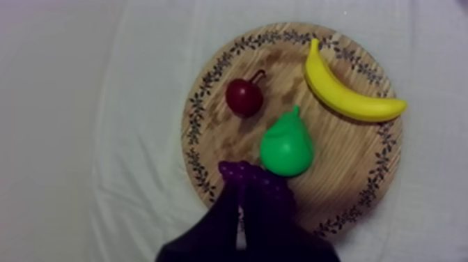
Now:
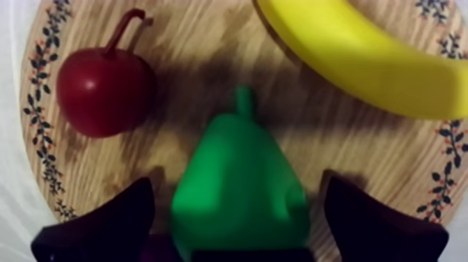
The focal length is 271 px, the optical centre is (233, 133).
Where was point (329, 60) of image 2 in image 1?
[323, 94]
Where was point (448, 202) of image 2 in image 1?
[387, 170]
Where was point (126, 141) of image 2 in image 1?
[242, 123]
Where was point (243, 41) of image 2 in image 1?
[298, 89]
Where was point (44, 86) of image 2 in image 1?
[207, 91]
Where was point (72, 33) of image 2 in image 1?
[229, 72]
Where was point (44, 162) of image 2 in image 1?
[192, 126]
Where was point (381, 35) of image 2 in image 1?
[342, 87]
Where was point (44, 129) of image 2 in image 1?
[200, 111]
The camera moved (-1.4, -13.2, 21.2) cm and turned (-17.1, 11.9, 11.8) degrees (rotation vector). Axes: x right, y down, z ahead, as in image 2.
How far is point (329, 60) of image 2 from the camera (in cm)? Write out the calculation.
Same point in image 1: (323, 94)
Lens distortion: too large to triangulate
Depth by eye ≈ 10.2 cm
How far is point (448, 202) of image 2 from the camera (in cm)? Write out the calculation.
Same point in image 1: (387, 170)
Lens distortion: too large to triangulate
Depth by eye ≈ 13.5 cm
